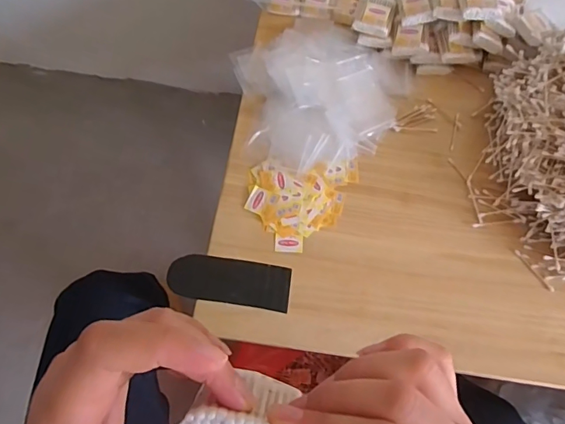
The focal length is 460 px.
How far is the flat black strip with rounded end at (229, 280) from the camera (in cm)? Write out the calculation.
Endpoints: (166, 273), (289, 290)
True size ≈ 16.8 cm
Apparent size = √((289 - 166)² + (290 - 273)²) = 124 px
Depth = focal length × true size / apparent size = 460 × 16.8 / 124 = 62.3 cm
